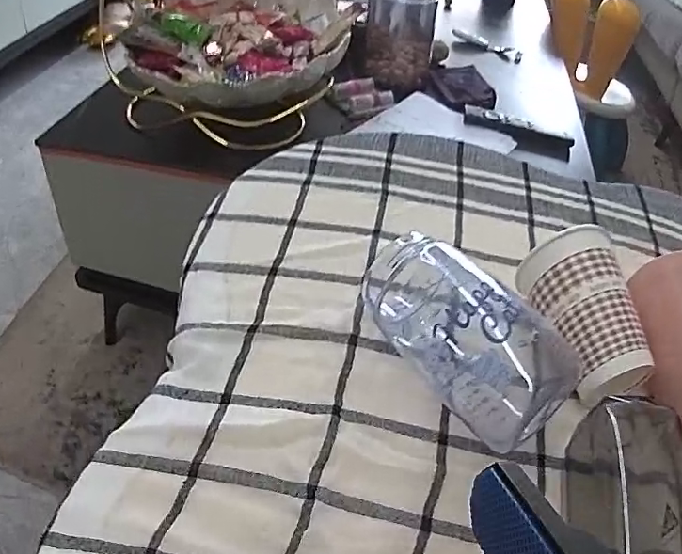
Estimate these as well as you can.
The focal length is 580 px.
**Which object, the point at x=605, y=116 or the point at x=487, y=30, has more distance to the camera?**
the point at x=605, y=116

**Find the depth of the point at x=154, y=403. Round it.**
12 inches

**Depth-wise, the point at x=160, y=214 or the point at x=336, y=458: which comes first?**
the point at x=336, y=458

**depth of the point at x=566, y=153
Round it.**
28 inches

**How far is it from the point at x=160, y=214 over to the point at x=566, y=153? Round it.**
21 inches

**If I'm looking through this camera, how far away is the point at x=90, y=73? Round it.**
67 inches

